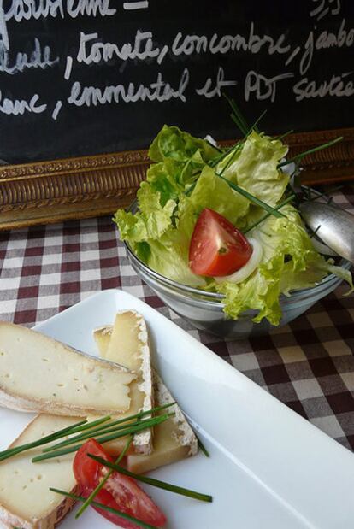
<question>Which one's further back, the tomato wedge seen at 217,246 or the surface at 221,17?</question>
<answer>The surface at 221,17.</answer>
<question>Distance of the glass salad bowl from the lens?</question>
<answer>56.1 cm.</answer>
<question>Depth of the surface at 137,102 from the viewer?</question>
<answer>75.7 cm.</answer>
<question>Estimate how far from the lens the surface at 180,43 is.</question>
<answer>73.4 cm.</answer>
<question>Range to the surface at 204,104?</question>
<answer>77.5 cm.</answer>
